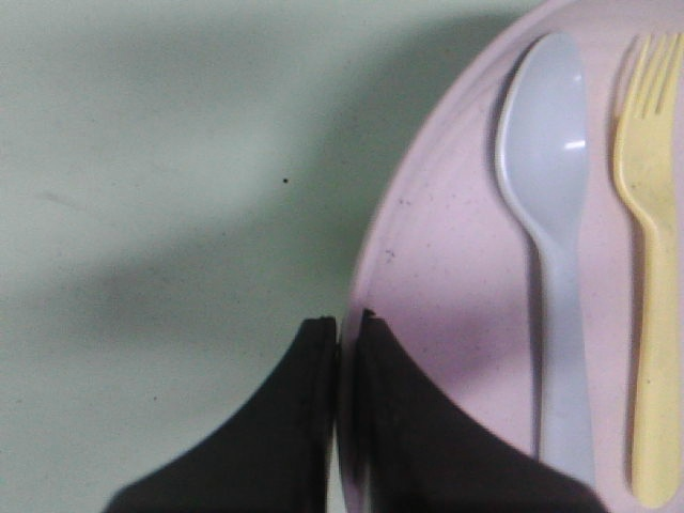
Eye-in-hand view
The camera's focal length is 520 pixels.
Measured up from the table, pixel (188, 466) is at 4.4 inches.
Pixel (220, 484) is 4.7 inches above the table.
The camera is 7.2 inches above the table.
